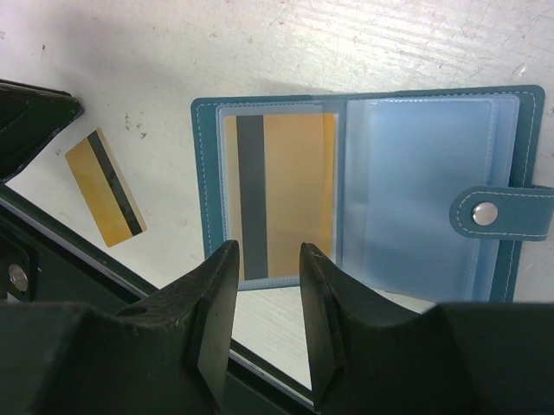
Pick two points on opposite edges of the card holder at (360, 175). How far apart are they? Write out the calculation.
True size: about 9.7 cm
Opposite edges: (369, 94), (377, 287)
Size in pixels = sqrt((377 - 369)^2 + (287 - 94)^2) = 193 px
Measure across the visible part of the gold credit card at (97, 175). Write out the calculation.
True size: about 8.4 cm
Opposite edges: (82, 141), (127, 238)
Size in pixels = sqrt((127 - 82)^2 + (238 - 141)^2) = 107 px
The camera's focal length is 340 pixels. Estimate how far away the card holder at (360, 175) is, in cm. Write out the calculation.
Depth = focal length * true size / size in pixels = 340 * 9.7 / 193 = 17.1 cm
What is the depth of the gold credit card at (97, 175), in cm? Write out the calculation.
Depth = focal length * true size / size in pixels = 340 * 8.4 / 107 = 26.7 cm
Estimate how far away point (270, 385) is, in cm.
24.7
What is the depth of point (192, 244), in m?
0.242
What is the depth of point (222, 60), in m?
0.197
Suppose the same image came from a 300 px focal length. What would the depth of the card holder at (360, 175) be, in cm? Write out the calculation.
Depth = focal length * true size / size in pixels = 300 * 9.7 / 193 = 15.1 cm
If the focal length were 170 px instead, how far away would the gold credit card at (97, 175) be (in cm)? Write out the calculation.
Depth = focal length * true size / size in pixels = 170 * 8.4 / 107 = 13.3 cm
